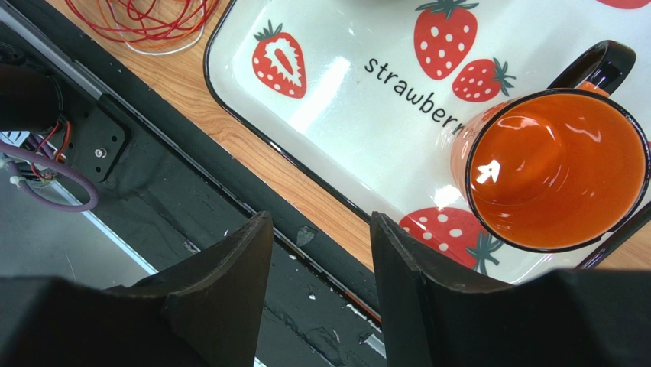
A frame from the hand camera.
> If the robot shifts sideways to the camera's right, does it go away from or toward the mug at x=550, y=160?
Toward.
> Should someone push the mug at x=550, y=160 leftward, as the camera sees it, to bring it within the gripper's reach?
Yes.
